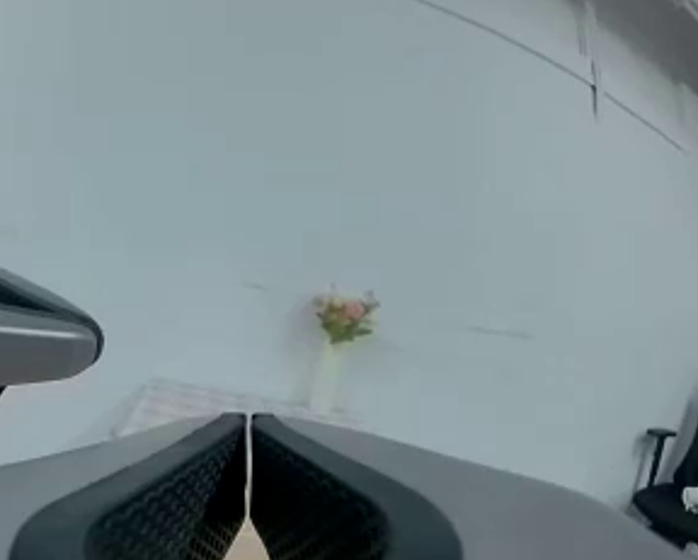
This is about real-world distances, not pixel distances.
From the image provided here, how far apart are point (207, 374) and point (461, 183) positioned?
0.917 m

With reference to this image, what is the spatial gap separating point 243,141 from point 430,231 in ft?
1.927

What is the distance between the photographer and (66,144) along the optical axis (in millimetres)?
730

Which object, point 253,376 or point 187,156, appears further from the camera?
point 253,376

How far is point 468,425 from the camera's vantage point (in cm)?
117.7

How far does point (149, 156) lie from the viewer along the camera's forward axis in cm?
80.8

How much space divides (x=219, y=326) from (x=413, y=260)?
56.8cm

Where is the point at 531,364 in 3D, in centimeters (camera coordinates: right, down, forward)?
(62.2, 29.0, 123.4)

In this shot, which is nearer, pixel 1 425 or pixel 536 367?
pixel 1 425

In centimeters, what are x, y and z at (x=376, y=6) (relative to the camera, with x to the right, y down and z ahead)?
(12.6, -84.7, 98.0)

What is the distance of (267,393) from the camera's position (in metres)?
0.968

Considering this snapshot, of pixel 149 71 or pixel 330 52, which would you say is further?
pixel 330 52

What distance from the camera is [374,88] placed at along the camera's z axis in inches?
39.05

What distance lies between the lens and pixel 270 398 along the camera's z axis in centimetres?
97.0

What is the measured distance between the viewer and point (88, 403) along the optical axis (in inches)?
31.87

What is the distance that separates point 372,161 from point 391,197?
116mm

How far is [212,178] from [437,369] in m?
0.850

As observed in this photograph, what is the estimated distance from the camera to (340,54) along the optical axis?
95.2 cm

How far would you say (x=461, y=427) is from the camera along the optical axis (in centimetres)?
116.9

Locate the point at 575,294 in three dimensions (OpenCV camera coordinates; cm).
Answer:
(81.2, 6.6, 127.7)

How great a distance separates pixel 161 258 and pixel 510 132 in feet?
3.774
